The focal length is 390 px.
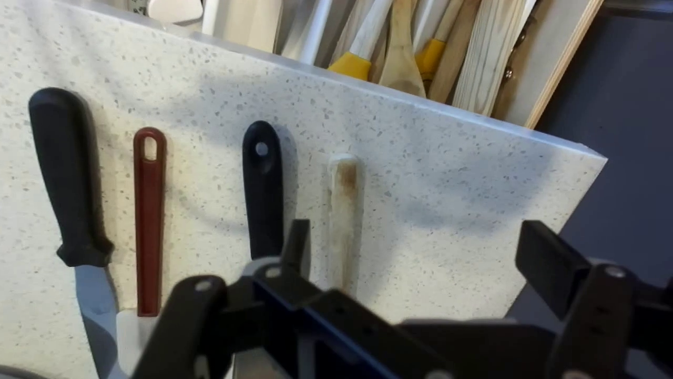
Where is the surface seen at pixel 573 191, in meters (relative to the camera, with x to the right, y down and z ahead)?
(0.208, 0.000, 0.343)

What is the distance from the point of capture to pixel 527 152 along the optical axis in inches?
12.44

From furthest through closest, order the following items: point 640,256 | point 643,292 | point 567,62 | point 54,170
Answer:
point 567,62, point 640,256, point 54,170, point 643,292

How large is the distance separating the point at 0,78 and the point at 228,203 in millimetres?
155

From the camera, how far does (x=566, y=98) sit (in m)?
0.381

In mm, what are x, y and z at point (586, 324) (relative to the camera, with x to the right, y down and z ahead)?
(55, 30, 86)

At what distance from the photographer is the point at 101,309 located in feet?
1.040

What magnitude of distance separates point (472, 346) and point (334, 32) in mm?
331

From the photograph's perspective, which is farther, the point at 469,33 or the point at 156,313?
the point at 469,33

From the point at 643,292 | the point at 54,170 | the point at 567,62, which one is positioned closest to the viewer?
the point at 643,292

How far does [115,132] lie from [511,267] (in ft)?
1.170

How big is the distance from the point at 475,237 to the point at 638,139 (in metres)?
0.151

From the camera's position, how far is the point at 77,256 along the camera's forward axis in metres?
0.279

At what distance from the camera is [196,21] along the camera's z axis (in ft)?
1.151

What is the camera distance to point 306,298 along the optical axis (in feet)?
0.320

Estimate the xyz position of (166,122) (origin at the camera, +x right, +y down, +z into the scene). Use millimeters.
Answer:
(-116, -46, 259)

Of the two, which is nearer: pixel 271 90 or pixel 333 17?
pixel 271 90

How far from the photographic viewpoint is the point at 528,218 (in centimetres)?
35.0

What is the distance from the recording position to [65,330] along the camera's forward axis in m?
0.327

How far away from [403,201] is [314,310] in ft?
0.780

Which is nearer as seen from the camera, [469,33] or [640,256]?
[640,256]

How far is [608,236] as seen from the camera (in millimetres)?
326

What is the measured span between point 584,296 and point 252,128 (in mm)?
209
